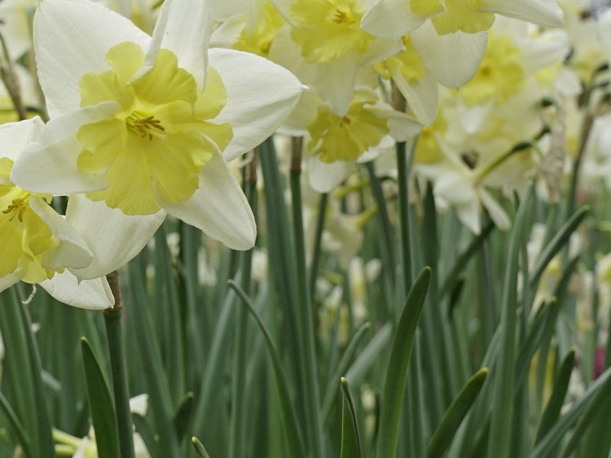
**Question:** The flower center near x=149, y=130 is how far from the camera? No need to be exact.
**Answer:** 39 cm.

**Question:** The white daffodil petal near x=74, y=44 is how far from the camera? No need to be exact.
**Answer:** 39 cm.

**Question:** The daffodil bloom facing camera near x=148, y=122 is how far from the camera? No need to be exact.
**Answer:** 39 cm.

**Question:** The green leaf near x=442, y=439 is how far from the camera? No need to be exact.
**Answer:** 50 cm.

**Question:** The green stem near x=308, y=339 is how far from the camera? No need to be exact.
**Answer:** 55 cm.

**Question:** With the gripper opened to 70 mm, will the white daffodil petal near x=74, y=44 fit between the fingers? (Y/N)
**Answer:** Y.

